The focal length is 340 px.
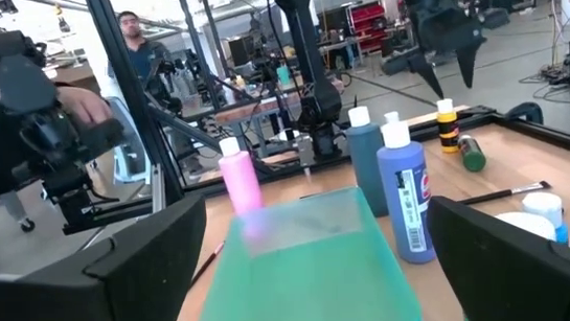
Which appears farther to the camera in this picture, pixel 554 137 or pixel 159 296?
pixel 554 137

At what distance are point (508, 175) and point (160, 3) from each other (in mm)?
4466

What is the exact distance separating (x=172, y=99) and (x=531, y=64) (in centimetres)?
430.4

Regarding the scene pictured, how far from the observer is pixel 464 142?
0.596 meters

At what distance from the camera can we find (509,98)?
322.0 cm

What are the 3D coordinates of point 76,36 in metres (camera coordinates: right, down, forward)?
(-2.609, -1.561, 4.214)

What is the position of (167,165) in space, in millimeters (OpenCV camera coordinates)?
(-262, 11, 762)

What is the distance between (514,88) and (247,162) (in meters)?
3.863

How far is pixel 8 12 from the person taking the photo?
400.4 cm

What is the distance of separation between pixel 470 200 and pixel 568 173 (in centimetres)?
14.7

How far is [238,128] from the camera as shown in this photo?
2041 mm

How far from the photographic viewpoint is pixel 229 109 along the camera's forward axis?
2.131m

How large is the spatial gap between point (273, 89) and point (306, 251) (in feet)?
5.744

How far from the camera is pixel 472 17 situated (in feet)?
1.411

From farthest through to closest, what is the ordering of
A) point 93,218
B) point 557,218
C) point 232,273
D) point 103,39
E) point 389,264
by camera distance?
point 93,218 → point 103,39 → point 232,273 → point 389,264 → point 557,218

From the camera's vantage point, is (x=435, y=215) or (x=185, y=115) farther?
(x=185, y=115)

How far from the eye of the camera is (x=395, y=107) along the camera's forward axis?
161.64 inches

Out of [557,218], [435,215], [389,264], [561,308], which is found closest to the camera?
[561,308]

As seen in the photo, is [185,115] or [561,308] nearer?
[561,308]

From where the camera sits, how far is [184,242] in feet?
0.296

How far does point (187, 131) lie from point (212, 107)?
172.4 centimetres

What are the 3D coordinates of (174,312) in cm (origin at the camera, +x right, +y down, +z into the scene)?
(-2.8, 3.8, 8.7)

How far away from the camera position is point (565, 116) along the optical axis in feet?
8.698
